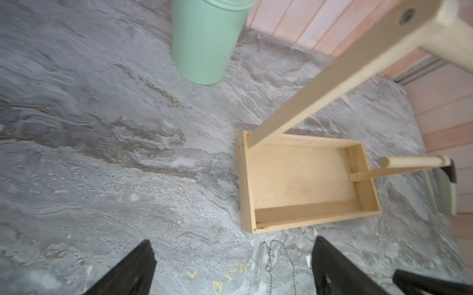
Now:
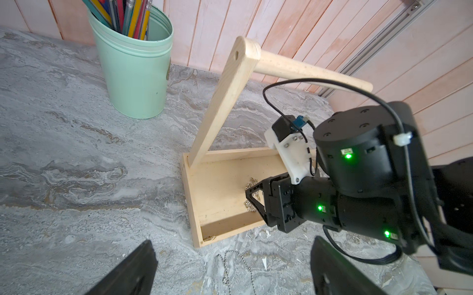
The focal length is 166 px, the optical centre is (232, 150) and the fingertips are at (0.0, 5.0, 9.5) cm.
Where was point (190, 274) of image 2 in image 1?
[236, 254]
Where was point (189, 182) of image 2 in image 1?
[247, 162]
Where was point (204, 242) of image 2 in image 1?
[257, 229]
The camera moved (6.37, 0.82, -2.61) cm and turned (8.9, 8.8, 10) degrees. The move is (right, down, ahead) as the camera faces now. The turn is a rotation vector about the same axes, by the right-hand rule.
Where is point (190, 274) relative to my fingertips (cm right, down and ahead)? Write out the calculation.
Match in image 1: (236, 254)
Lens distortion: small
With the camera's turn undone = (236, 254) rotated by (-8.9, -8.8, -10) degrees = (232, 294)
Disparity in x = 232 - 190 = 42 px
Pixels from centre = 232 - 232 = 0 px
Depth = (focal length × move right - pixels from centre × move ahead) / disparity = (166 × 6.37 - 0 × (-2.61)) / 42 = (1057.42 - 0) / 42 = 1057.42 / 42 = 25.2 cm
Right of the camera ≈ -6.4 cm
Down from the camera ≈ 17.6 cm
From the fingertips = (right, down, depth) - fingertips = (-6.4, 17.6, 25.2) - (0.0, 5.0, 9.5) = (-6.4, 12.6, 15.7) cm
If I closed now, would that point be between the fingertips? no
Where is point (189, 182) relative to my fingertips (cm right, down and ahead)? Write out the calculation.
Match in image 1: (247, 162)
Lens distortion: small
With the camera's turn undone = (247, 162) rotated by (-8.9, -8.8, -10) degrees = (226, 188)
Disparity in x = 226 - 189 = 37 px
Pixels from centre = 226 - 232 = -6 px
Depth = (focal length × move right - pixels from centre × move ahead) / disparity = (166 × 6.37 - (-6) × (-2.61)) / 37 = (1057.42 - 15.66) / 37 = 1041.76 / 37 = 28.2 cm
Right of the camera ≈ -7.2 cm
Down from the camera ≈ 5.0 cm
From the fingertips = (right, down, depth) - fingertips = (-7.2, 5.0, 28.2) - (0.0, 5.0, 9.5) = (-7.2, 0.0, 18.7) cm
If I closed now, would that point be between the fingertips? no
